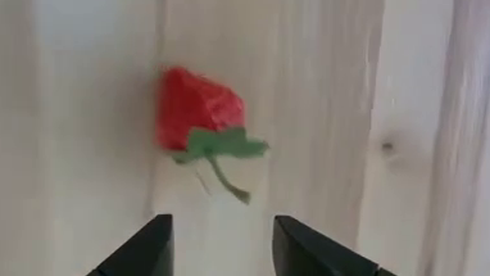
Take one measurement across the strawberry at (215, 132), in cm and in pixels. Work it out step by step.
Real size ≈ 4.9 cm
Edge pixels: (160, 99), (256, 156)
Apparent size = √((256 − 160)² + (156 − 99)²) = 112 px
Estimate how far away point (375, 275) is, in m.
0.073
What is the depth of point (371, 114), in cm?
19.8
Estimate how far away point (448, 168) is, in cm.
21.2
